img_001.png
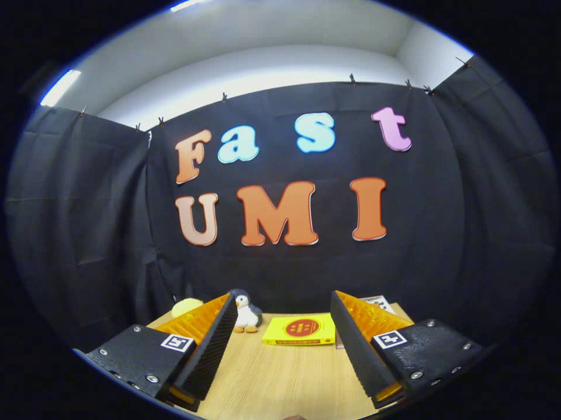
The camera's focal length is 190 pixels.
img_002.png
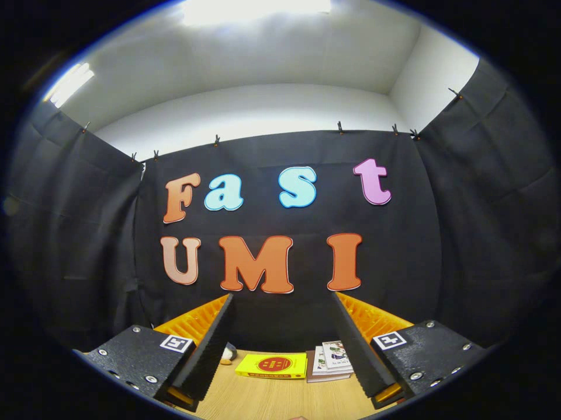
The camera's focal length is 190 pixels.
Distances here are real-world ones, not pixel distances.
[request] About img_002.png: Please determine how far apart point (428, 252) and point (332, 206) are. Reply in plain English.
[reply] Somewhere around 23.6 inches.
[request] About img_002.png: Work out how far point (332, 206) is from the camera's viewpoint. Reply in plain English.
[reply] Close to 36.0 inches.
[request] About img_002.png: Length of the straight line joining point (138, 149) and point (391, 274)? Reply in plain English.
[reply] About 99.8 inches apart.
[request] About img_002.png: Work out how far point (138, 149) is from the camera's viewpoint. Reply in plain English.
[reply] The depth is 63.0 inches.
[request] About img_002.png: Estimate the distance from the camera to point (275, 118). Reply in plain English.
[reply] 63.6 inches, roughly.
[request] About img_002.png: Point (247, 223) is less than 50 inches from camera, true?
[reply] Yes.
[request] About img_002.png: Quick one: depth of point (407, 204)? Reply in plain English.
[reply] Estimated at 33.7 inches.
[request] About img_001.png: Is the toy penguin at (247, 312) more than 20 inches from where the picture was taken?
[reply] Yes.
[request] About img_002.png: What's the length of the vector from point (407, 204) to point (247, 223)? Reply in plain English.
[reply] Close to 33.6 inches.
